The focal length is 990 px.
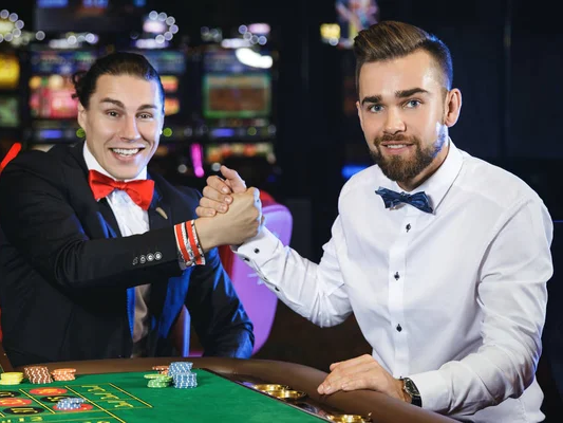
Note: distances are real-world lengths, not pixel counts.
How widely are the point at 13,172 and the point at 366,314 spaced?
109 centimetres

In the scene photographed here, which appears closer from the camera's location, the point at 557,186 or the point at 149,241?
the point at 149,241

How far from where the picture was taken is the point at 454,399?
1.97 metres

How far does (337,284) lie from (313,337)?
11.1 feet

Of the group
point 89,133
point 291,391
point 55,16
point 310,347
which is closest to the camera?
point 291,391

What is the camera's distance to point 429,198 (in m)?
2.27

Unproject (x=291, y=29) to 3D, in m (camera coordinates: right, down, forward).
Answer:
(0.08, -1.54, 8.33)

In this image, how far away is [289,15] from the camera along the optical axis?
27.5ft

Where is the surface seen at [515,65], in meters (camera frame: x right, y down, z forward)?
(1.68, -1.05, 7.09)

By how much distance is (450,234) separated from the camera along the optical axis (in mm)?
2232

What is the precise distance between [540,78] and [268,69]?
2.23 meters

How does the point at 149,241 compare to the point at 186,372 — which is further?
the point at 149,241

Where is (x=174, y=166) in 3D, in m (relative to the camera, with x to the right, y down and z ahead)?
(-0.86, -0.36, 7.98)

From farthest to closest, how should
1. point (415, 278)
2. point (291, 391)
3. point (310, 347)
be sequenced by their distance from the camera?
1. point (310, 347)
2. point (415, 278)
3. point (291, 391)

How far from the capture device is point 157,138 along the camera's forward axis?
286 centimetres

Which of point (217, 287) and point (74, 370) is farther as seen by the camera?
point (217, 287)

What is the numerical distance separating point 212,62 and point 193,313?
5405 millimetres

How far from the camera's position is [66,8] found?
8234 mm

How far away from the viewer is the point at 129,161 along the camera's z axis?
2.81m

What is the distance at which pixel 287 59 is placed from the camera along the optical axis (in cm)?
825

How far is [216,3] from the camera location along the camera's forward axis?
8870mm

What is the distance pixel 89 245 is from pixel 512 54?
5.21 m

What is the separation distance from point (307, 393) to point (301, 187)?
20.9 ft
